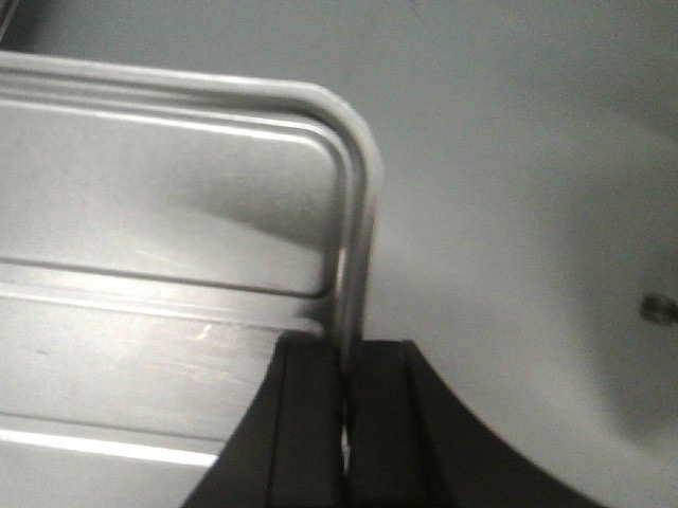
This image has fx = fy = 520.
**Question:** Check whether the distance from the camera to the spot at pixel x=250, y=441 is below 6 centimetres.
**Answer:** no

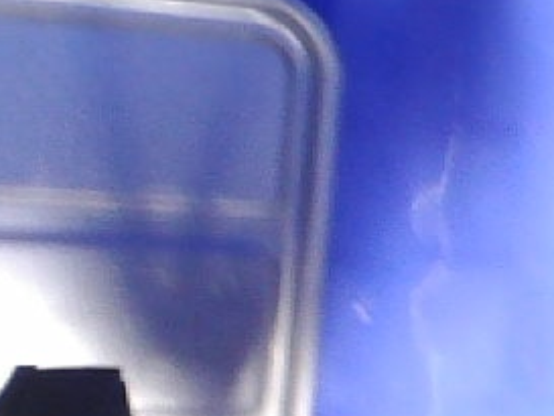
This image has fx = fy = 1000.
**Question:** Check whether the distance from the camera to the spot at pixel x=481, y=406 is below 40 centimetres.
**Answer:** yes

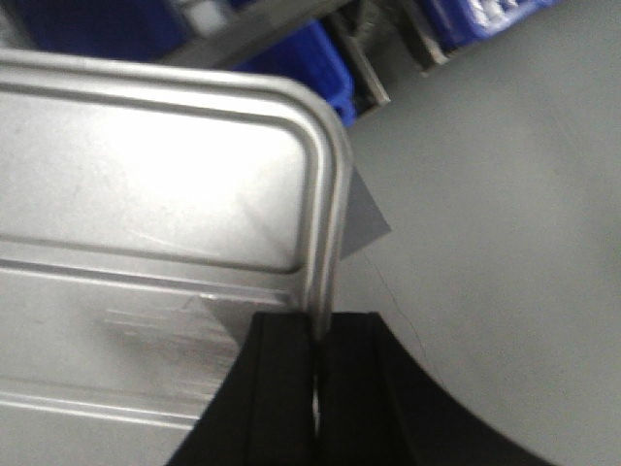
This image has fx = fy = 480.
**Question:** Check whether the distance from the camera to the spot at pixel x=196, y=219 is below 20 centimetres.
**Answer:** yes

